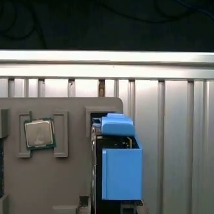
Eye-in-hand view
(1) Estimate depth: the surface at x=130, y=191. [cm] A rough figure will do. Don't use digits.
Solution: twelve centimetres
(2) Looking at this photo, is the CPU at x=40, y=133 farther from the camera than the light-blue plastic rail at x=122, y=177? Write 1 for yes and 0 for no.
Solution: 1
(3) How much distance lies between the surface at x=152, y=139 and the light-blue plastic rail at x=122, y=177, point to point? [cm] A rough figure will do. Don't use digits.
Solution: twenty-three centimetres
